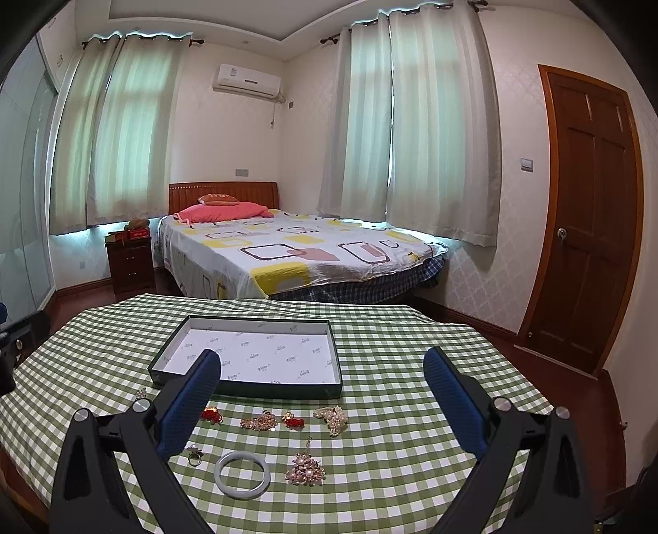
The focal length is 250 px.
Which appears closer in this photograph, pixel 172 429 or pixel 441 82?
pixel 172 429

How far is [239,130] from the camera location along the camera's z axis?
2501 millimetres

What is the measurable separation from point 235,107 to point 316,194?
1.521m

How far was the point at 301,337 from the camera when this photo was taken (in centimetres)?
54.2

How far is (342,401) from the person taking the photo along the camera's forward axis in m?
0.370

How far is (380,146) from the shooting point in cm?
178.7

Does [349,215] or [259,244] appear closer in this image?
[259,244]

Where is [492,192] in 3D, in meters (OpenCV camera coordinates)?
(1.115, -0.581, 1.272)

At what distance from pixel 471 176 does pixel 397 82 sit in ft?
3.369

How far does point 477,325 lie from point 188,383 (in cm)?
192.4

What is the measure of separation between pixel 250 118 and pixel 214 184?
977 millimetres

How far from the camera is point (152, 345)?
1.482 feet

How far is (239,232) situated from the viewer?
4.835 feet

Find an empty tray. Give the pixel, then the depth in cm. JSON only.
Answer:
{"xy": [246, 388], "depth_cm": 35.2}

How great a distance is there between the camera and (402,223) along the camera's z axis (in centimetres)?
182.3

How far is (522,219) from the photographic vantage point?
1202 mm

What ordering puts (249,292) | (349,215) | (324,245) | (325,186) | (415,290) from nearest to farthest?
(249,292) < (324,245) < (415,290) < (349,215) < (325,186)

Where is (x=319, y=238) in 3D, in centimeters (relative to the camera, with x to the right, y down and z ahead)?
(-0.3, -24.6, 139.0)
